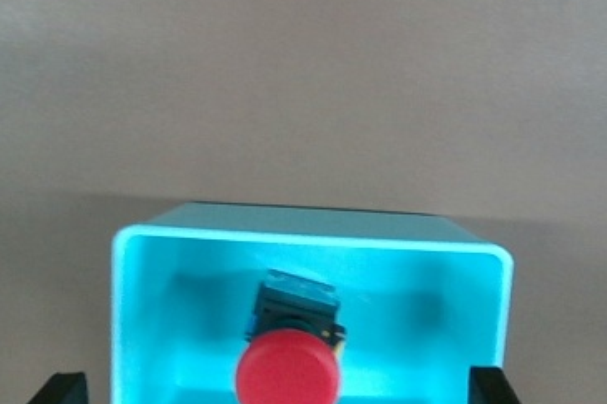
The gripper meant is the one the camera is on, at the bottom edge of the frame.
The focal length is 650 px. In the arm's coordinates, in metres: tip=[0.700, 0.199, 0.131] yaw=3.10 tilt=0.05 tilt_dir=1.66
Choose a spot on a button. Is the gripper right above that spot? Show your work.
Button: at (288, 383)
Where the gripper would land: (299, 233)
Error right in the image ≈ -0.002 m
Error up in the image ≈ -0.032 m
Image right, in the arm's axes = (cos(yaw), sin(yaw)) = (cos(3.10), sin(3.10)) = (-0.999, 0.042)
Image up, in the arm's axes = (-sin(yaw), cos(yaw)) = (-0.042, -0.999)
Move = error right * image right + error up * image up = -0.002 * (-0.999, 0.042) + (-0.032) * (-0.042, -0.999) = (0.003, 0.032) m
New position = tip + move = (0.700, 0.199) + (0.003, 0.032) = (0.703, 0.231) m
Distance to move = sqrt(0.003^2 + 0.032^2) = 0.032 m
Lined up (within 0.02 m)? 0.032 >= 0.02, so no
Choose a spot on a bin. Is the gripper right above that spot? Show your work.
Bin: at (138, 403)
Where the gripper would land: (299, 233)
Error right in the image ≈ -0.064 m
Error up in the image ≈ -0.055 m
Image right, in the arm's axes = (cos(yaw), sin(yaw)) = (cos(3.10), sin(3.10)) = (-0.999, 0.042)
Image up, in the arm's axes = (-sin(yaw), cos(yaw)) = (-0.042, -0.999)
Move = error right * image right + error up * image up = -0.064 * (-0.999, 0.042) + (-0.055) * (-0.042, -0.999) = (0.066, 0.052) m
New position = tip + move = (0.700, 0.199) + (0.066, 0.052) = (0.766, 0.251) m
Distance to move = sqrt(0.066^2 + 0.052^2) = 0.084 m
Lined up (within 0.02 m)? 0.084 >= 0.02, so no
